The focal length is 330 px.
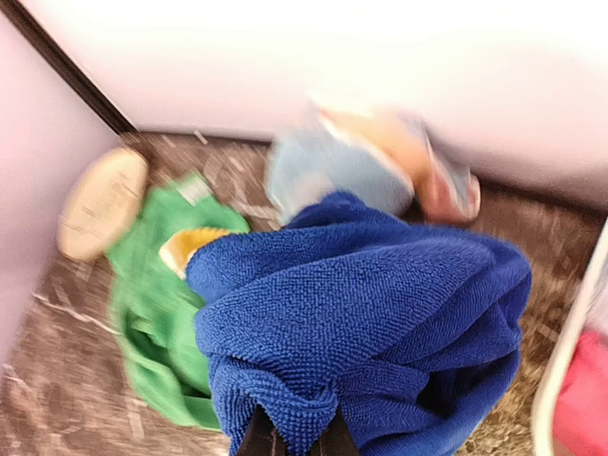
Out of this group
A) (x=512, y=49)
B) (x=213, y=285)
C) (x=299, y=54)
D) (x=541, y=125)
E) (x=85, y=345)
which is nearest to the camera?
(x=213, y=285)

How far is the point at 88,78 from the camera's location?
1.589 feet

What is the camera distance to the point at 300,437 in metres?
0.063

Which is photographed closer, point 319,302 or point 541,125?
point 319,302

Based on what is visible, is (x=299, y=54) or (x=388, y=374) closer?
(x=388, y=374)

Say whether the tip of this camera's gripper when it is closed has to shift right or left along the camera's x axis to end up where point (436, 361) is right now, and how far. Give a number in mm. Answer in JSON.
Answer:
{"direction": "right", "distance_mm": 52}

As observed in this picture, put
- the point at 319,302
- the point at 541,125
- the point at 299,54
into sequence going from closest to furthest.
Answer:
the point at 319,302 → the point at 541,125 → the point at 299,54

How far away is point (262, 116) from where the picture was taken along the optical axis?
1.326 feet

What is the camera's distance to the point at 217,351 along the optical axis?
8.6 cm

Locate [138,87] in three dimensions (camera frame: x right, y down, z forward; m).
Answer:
(-0.258, -0.231, 0.458)

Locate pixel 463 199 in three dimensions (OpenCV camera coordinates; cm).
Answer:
(15.8, -2.7, 27.9)

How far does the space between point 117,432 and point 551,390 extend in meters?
0.424

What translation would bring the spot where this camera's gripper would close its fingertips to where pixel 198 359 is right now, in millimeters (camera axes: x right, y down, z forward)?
(-93, 72, 190)

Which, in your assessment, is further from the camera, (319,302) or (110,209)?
(110,209)

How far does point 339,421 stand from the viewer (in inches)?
2.69

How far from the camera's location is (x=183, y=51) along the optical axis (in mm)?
343

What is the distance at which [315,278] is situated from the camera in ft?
0.299

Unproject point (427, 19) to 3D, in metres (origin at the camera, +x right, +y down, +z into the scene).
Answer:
(0.100, -0.159, 0.198)

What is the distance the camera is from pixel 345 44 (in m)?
0.255

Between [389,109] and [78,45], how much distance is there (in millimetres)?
500

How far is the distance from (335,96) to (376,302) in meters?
0.281

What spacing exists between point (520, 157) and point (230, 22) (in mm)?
321

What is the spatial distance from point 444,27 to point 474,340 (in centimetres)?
22.0

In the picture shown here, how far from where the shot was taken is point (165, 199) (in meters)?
0.412

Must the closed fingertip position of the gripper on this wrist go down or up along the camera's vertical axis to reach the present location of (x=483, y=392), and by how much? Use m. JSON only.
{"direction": "down", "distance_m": 0.023}

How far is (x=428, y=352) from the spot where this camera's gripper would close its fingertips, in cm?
4.7

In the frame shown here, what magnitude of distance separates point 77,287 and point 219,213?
284 mm
